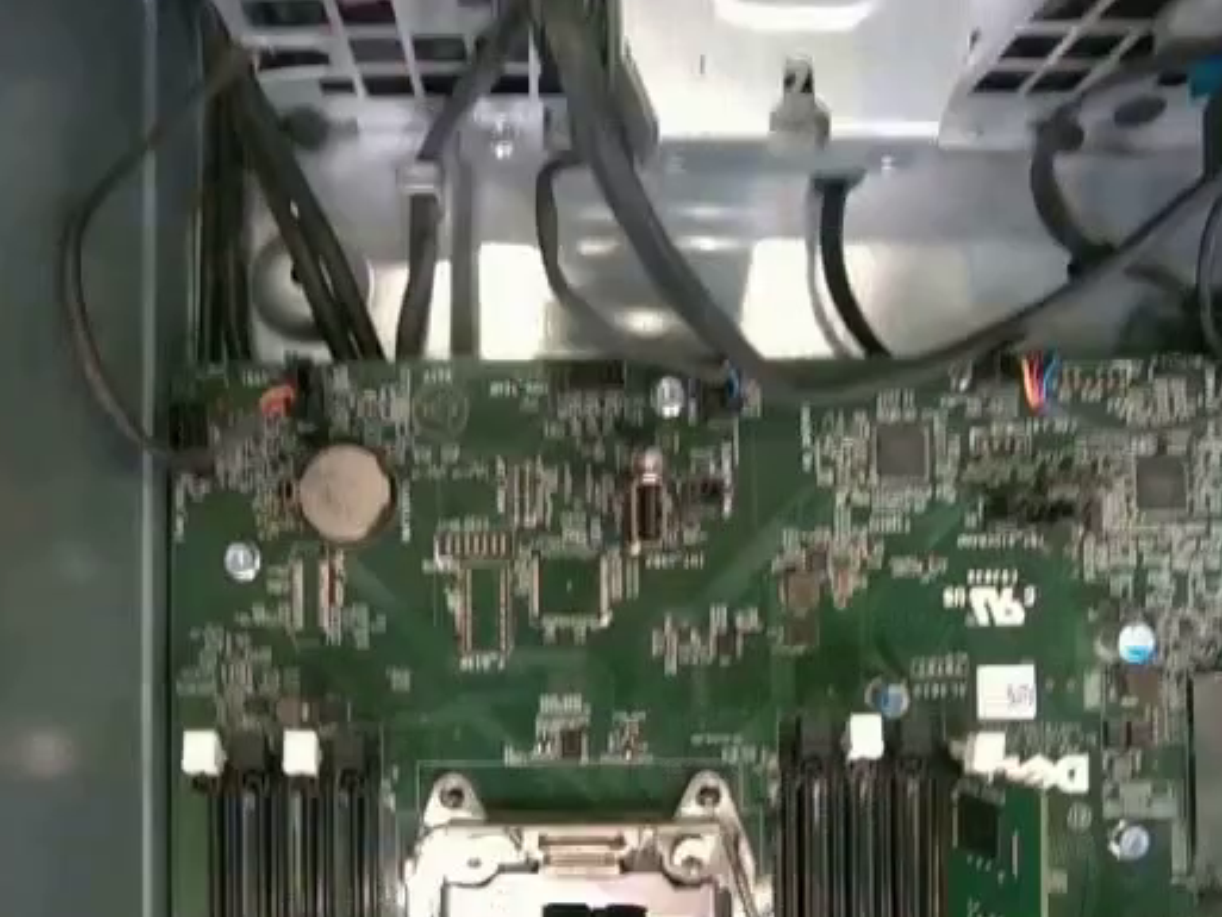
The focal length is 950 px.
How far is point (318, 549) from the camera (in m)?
0.21
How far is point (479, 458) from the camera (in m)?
0.21
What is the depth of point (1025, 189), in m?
0.23
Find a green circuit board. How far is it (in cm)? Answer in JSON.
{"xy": [577, 587], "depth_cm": 20.9}
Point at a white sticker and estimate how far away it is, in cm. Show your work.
Location: (1006, 687)
Edge pixels: (975, 691), (1037, 691)
Span in the image = 1037 - 975 = 62 px
Physical span ~ 1.4 cm
Distance = focal length * physical span / span in the image = 950 * 1.4 / 62 = 21.5 cm
